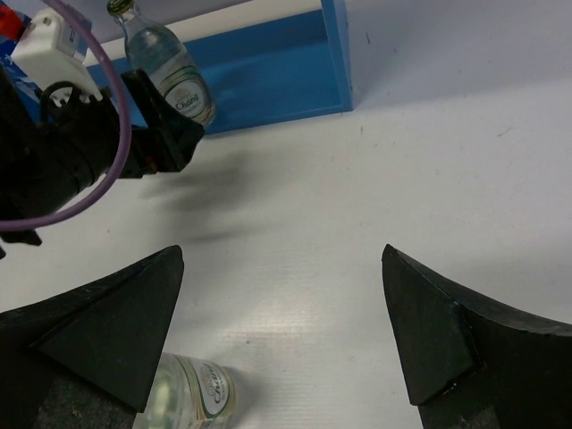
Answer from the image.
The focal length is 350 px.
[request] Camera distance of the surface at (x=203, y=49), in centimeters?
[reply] 55.0
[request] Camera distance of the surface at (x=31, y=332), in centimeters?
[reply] 6.6
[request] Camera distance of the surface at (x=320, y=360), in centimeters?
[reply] 31.3
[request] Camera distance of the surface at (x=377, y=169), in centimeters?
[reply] 38.2
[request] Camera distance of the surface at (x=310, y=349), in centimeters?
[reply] 32.0
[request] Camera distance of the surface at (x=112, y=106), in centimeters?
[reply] 31.2
